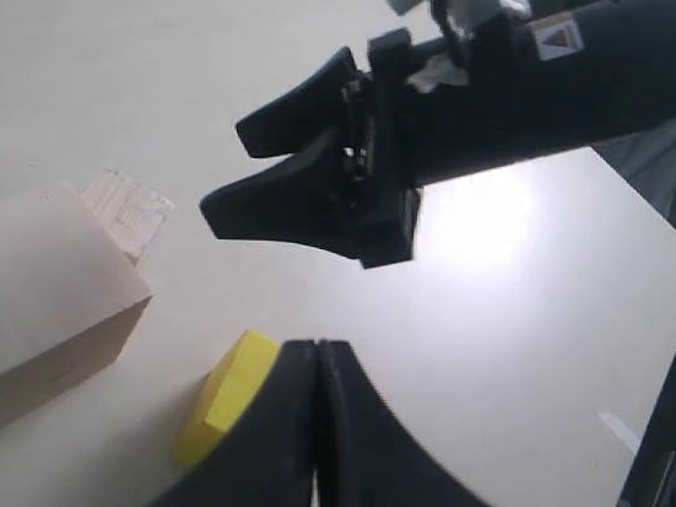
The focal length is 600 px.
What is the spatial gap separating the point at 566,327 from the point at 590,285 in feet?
0.28

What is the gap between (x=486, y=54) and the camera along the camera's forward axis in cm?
21.2

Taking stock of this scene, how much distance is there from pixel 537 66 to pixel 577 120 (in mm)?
24

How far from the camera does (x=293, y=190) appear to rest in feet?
0.79

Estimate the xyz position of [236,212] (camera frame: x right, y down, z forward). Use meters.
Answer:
(-0.043, -0.017, 0.255)

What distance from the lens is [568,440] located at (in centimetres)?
50.4

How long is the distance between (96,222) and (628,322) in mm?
545

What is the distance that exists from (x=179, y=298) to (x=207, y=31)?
302 mm

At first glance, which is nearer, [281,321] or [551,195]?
[281,321]

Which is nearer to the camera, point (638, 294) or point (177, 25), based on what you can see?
point (177, 25)

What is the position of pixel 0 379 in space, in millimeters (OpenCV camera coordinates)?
(-140, 52, 251)

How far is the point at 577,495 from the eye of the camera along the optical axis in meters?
0.48

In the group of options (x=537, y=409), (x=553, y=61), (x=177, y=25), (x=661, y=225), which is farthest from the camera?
(x=661, y=225)

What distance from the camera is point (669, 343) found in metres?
0.66

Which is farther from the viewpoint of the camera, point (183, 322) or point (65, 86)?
point (65, 86)

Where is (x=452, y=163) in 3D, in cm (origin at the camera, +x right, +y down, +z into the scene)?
(4.5, -3.6, 24.0)

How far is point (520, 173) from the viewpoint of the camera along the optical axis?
2.328 feet

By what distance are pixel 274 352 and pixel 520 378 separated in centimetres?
26.1

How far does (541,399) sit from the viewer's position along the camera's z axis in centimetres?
51.5

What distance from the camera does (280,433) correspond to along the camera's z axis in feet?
0.27

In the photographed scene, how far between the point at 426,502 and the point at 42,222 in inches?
10.86

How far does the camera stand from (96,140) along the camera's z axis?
17.17 inches

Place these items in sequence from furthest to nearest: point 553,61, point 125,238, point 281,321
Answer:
1. point 281,321
2. point 125,238
3. point 553,61
